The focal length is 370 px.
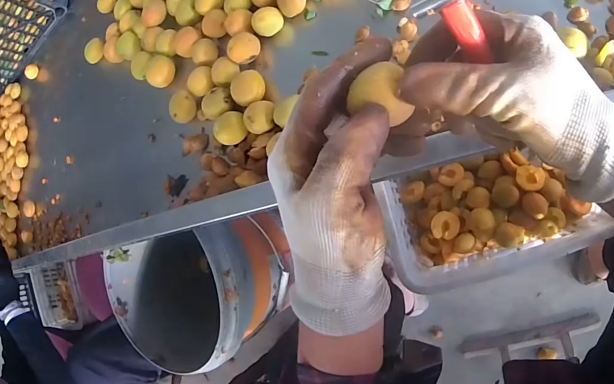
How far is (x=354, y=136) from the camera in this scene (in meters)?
0.178

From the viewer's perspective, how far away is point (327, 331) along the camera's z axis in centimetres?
19.7

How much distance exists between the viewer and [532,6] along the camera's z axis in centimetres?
31.7

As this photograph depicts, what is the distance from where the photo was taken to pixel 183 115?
468 millimetres

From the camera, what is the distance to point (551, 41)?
15.3cm

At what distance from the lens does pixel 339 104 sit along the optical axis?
0.698 feet

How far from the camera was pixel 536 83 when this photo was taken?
14.9cm

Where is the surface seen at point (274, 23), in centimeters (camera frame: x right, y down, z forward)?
(-4.9, -20.2, 42.0)

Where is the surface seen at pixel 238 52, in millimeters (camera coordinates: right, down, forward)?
(-90, -166, 425)

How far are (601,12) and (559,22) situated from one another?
70 mm

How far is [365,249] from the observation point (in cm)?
18.9

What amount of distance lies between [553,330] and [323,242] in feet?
2.396

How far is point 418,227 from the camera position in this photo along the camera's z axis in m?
0.631

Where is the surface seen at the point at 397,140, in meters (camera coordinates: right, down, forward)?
(0.057, -0.033, 0.230)
